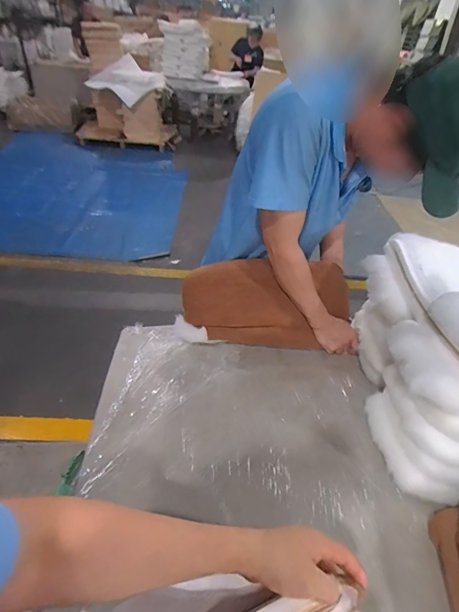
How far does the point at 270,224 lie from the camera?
0.787 meters

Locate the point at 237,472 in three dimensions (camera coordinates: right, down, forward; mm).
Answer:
(16, 335, 730)

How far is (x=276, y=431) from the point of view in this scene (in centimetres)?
80.9

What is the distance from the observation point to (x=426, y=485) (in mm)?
674

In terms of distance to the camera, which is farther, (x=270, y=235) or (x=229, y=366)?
(x=229, y=366)

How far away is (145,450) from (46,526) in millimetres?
388

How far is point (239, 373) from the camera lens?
35.99 inches

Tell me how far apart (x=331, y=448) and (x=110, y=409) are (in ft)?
1.594

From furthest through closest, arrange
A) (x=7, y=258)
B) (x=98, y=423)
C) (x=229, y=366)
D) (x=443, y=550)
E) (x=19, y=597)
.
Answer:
(x=7, y=258)
(x=229, y=366)
(x=98, y=423)
(x=443, y=550)
(x=19, y=597)

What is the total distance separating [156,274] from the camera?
2565 millimetres

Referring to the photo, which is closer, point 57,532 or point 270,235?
point 57,532

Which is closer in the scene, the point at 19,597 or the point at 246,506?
the point at 19,597

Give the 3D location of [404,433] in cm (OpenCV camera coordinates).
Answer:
(33.6, 24.5, 69.4)

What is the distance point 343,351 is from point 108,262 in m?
2.128

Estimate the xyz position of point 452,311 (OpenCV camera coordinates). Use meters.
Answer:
(0.374, 0.009, 0.610)

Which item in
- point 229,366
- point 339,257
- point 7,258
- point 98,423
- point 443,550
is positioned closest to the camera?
point 443,550

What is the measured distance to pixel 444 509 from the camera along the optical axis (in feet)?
2.172

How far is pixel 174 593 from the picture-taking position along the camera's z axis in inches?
16.58

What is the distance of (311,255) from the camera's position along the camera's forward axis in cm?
104.6

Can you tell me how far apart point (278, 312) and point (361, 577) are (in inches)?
23.90

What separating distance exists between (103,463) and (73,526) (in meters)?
0.368

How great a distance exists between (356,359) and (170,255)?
200.0 centimetres

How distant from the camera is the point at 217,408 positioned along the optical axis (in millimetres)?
834
